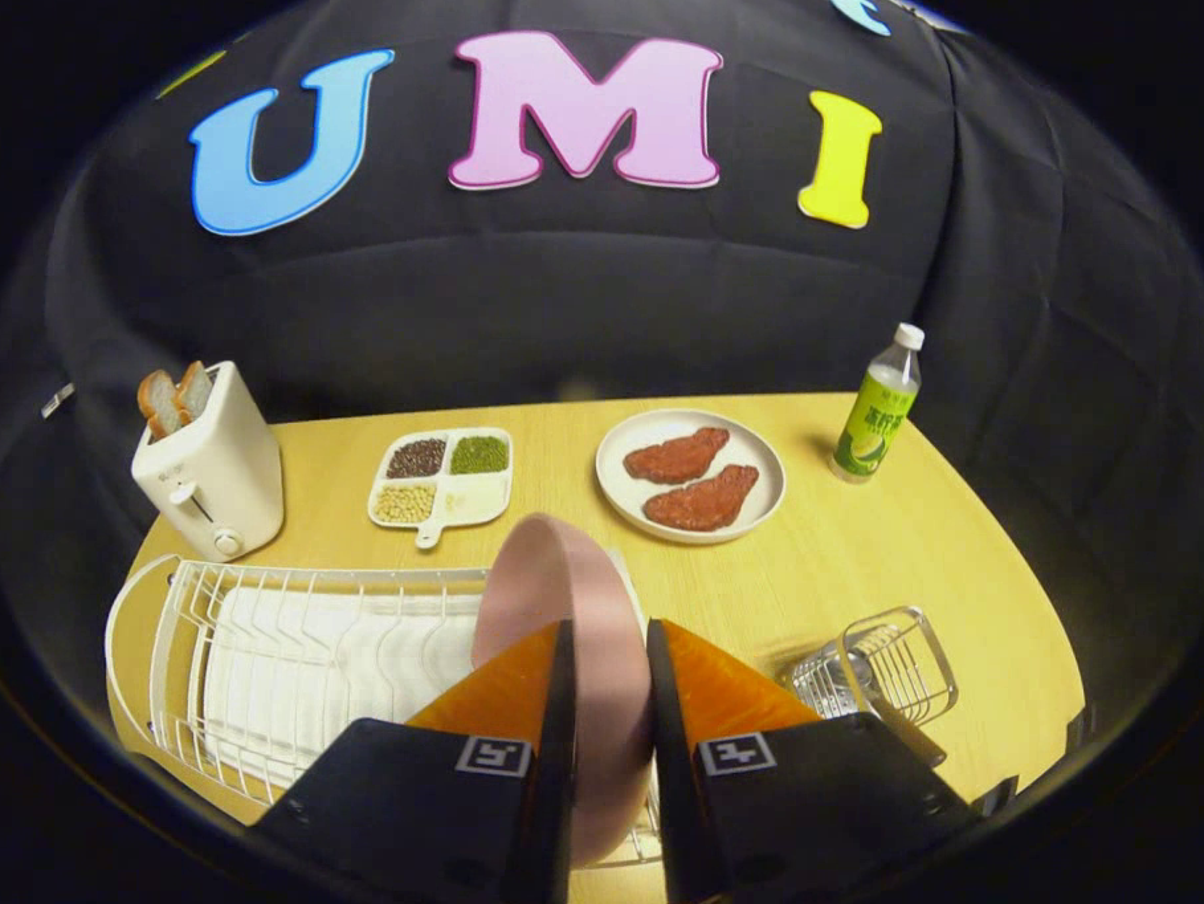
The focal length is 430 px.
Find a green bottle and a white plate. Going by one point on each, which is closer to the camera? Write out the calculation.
Green bottle: pixel (890, 377), depth ≈ 36.9 cm
White plate: pixel (666, 423), depth ≈ 49.7 cm
Comparison: 36.9 < 49.7
Closer to the camera: green bottle
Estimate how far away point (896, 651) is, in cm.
28.0
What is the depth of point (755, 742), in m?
0.06
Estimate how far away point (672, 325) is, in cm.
57.6
